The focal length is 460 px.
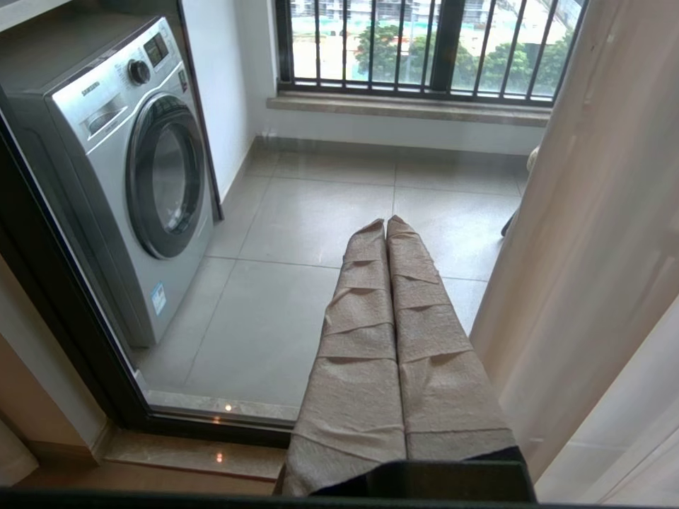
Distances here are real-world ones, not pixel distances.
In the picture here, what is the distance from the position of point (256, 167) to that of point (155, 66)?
87.0 cm

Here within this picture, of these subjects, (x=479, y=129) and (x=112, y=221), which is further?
(x=479, y=129)

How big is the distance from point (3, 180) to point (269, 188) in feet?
4.173

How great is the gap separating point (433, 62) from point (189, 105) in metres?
1.104

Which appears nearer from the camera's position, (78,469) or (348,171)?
(78,469)

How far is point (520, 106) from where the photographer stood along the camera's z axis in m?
1.970

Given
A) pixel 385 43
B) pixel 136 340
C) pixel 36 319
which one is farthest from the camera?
pixel 385 43

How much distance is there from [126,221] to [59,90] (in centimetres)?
32.5

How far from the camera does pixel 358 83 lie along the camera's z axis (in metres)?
2.079

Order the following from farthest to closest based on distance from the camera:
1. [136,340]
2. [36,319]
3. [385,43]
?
1. [385,43]
2. [136,340]
3. [36,319]

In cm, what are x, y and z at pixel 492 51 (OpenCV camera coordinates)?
(64.7, -84.9, 189.3)

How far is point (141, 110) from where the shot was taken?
1.125 m

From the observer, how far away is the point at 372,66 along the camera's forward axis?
2.023 meters

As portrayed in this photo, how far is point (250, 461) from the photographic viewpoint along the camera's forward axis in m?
1.134

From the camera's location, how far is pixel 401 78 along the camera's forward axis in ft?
6.681

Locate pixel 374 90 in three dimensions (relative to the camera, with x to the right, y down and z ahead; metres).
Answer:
(0.165, -0.748, 2.080)

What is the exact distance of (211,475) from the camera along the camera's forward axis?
3.640 feet

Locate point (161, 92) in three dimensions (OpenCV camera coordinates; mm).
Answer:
(-469, -427, 1214)

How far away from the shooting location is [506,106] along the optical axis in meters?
1.977

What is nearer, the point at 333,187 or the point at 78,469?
the point at 78,469

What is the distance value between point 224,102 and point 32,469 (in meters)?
1.321

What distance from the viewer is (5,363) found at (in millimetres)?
871

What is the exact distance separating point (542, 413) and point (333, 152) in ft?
5.412
